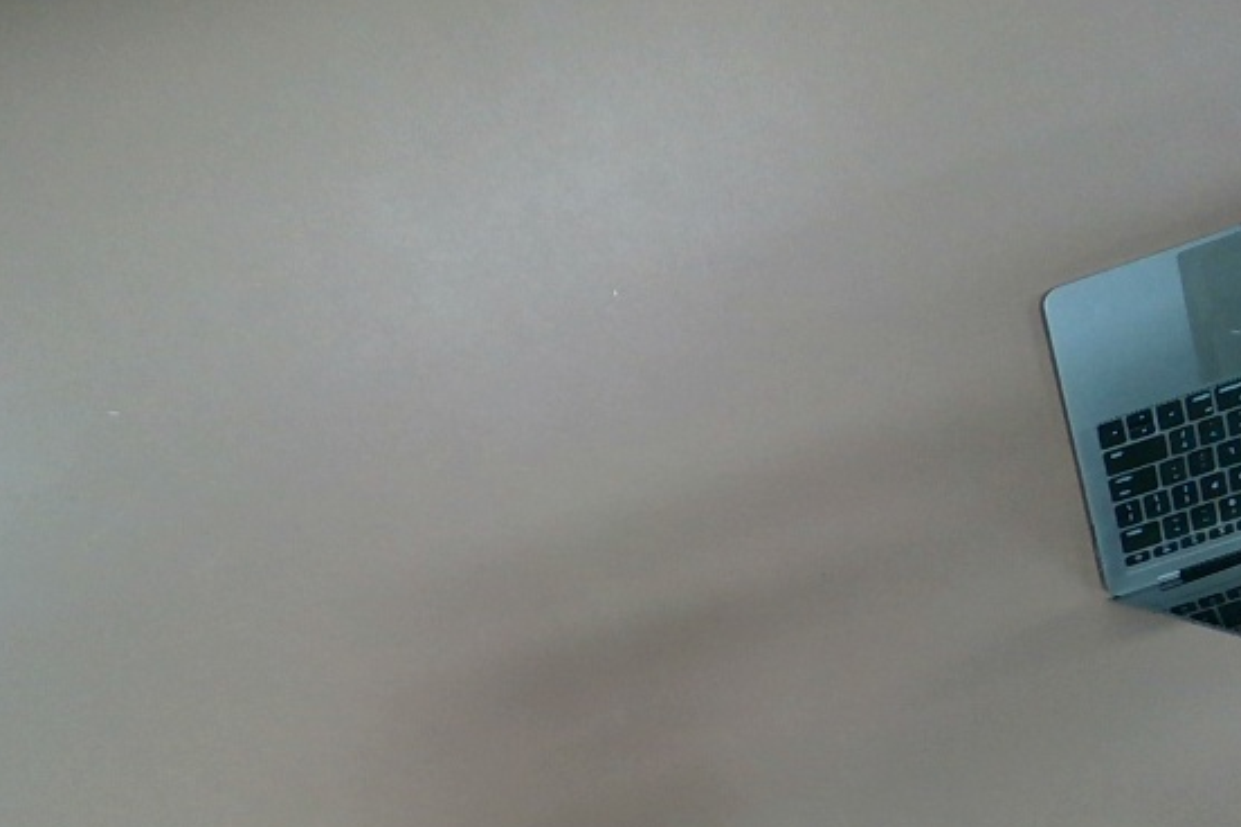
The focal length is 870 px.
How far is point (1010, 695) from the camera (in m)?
0.598
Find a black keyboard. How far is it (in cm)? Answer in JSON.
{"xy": [1206, 466], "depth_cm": 55.7}
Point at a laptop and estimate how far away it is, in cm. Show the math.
Position in the image: (1190, 349)
Endpoints: (1185, 246), (1185, 616)
Size in the image = 616 - 246 = 370 px
Real size ~ 23.8 cm
Distance = focal length * real size / size in the image = 870 * 23.8 / 370 = 56.0 cm
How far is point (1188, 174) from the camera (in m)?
0.523
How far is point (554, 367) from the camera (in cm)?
54.7
